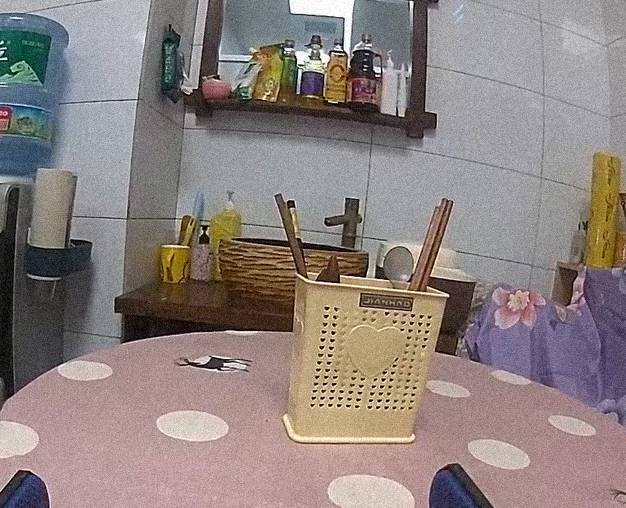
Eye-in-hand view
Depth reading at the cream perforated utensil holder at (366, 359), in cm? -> 43.0
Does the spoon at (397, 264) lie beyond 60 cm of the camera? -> Yes
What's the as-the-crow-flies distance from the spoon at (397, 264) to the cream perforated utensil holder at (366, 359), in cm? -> 61.5
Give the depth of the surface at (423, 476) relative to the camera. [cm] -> 38.4
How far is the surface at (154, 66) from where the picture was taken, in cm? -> 114.0
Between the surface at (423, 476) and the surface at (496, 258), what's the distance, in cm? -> 123.7
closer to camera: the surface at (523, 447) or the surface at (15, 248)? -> surface at (523, 447)
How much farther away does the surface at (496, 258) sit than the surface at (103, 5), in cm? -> 45.4
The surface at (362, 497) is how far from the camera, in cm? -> 33.9
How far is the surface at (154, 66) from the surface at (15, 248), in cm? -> 60.4
